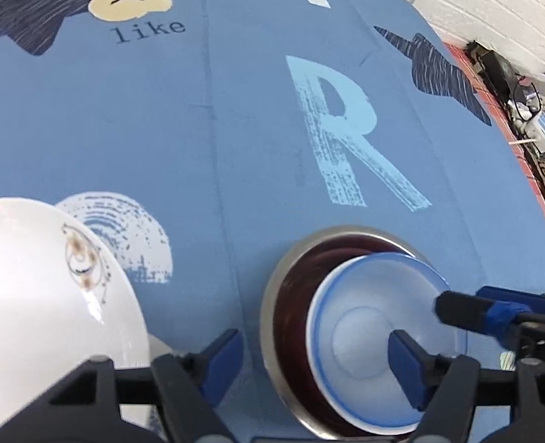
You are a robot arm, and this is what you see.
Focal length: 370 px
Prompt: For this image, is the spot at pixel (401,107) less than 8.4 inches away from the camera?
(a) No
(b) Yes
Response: (a)

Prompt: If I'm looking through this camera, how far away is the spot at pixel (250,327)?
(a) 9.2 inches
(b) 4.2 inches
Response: (a)

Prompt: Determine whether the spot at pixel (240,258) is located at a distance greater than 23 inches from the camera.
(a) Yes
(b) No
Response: (b)

